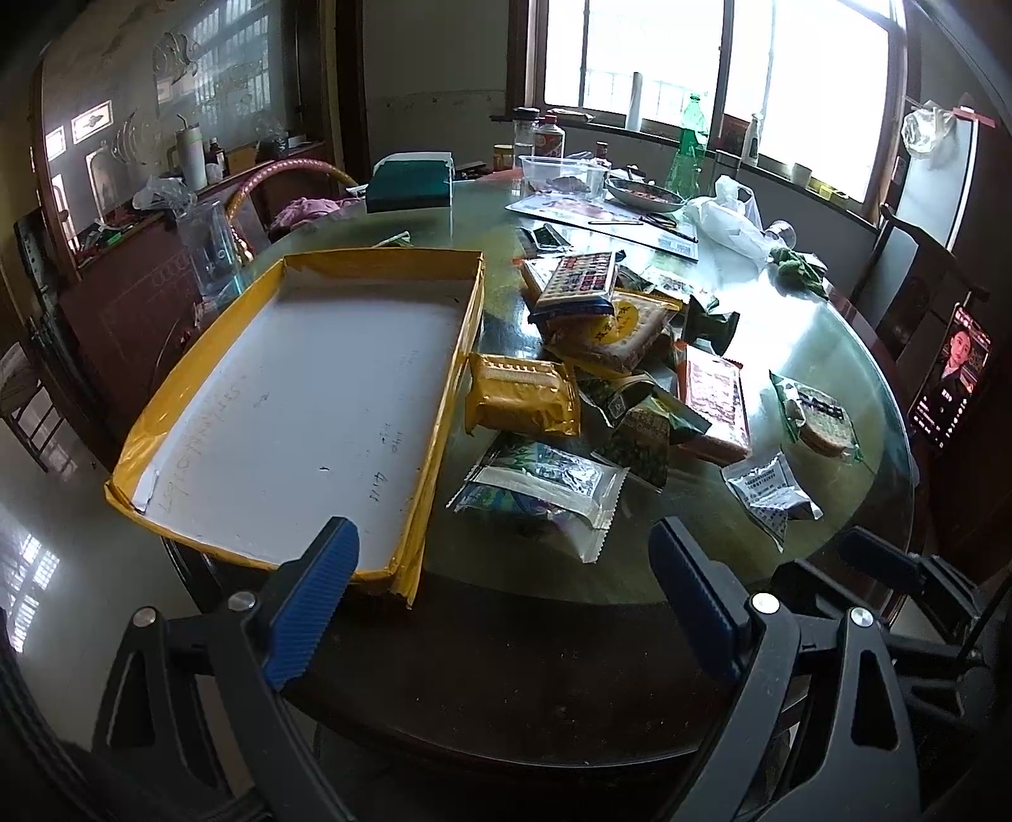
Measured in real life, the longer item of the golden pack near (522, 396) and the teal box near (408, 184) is the teal box.
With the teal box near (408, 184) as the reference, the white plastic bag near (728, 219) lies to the right in the picture.
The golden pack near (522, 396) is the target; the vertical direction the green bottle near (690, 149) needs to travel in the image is down.
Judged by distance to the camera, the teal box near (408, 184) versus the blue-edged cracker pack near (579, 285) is farther.
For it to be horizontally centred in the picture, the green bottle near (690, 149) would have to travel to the left.
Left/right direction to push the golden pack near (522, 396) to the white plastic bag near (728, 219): right.
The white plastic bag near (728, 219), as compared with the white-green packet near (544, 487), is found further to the right in the image.
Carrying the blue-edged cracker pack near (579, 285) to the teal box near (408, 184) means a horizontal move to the left in the frame.
